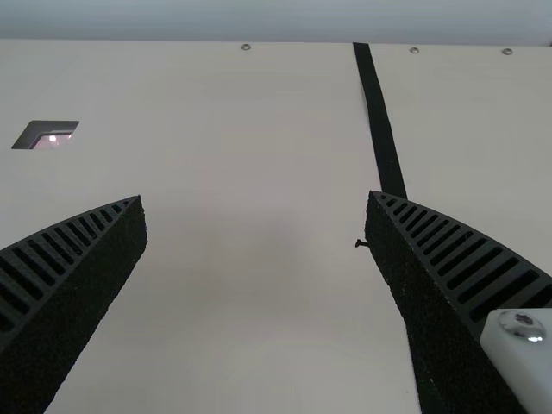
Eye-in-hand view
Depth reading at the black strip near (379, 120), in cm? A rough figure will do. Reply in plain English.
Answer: The estimated depth of the black strip near (379, 120) from the camera is 41 centimeters.
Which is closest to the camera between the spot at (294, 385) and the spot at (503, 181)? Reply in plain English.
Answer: In the depth comparison of the spot at (294, 385) and the spot at (503, 181), the closer one is the spot at (294, 385).
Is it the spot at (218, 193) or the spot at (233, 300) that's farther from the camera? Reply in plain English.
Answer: Of the spot at (218, 193) and the spot at (233, 300), the more remote from the camera is the spot at (218, 193).
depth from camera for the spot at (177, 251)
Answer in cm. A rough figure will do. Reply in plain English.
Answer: Measured from the camera, the spot at (177, 251) is 31 centimeters away.
